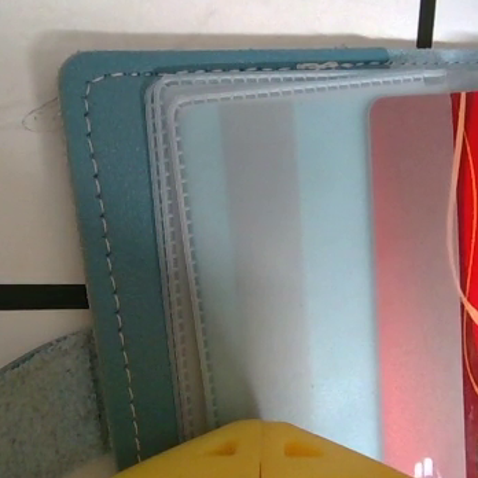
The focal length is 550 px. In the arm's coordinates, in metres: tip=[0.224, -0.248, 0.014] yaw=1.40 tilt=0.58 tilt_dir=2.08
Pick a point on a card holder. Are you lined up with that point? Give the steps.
Card holder: pixel (107, 247)
Where the gripper would land: (244, 433)
Error right in the picture: about -0.025 m
Error up in the picture: about 0.036 m
Picture right, in the arm's axes = (cos(yaw), sin(yaw)) = (cos(1.40), sin(1.40)) = (0.170, 0.985)
Picture up, in the arm's axes = (-sin(yaw), cos(yaw)) = (-0.985, 0.170)
Move = error right * picture right + error up * picture up = -0.025 * (0.170, 0.985) + 0.036 * (-0.985, 0.170) = (-0.040, -0.019) m
Target = tip + move = (0.224, -0.248) + (-0.040, -0.019) = (0.184, -0.267) m
Distance to move = sqrt((-0.040)^2 + (-0.019)^2) = 0.044 m
Lined up (within 0.02 m)? 0.044 >= 0.02, so no
